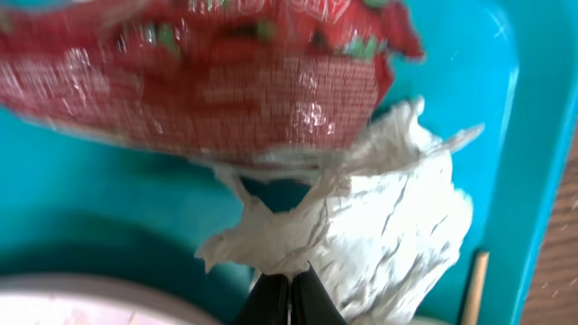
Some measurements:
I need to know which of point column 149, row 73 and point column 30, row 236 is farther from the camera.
point column 30, row 236
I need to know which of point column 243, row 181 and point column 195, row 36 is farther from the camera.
point column 243, row 181
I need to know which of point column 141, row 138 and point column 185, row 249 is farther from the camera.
point column 185, row 249
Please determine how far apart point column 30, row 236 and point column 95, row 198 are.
approximately 2.8 cm
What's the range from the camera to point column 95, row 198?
approximately 10.5 cm
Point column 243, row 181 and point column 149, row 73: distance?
approximately 4.7 cm
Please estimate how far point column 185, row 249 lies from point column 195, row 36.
approximately 7.9 cm
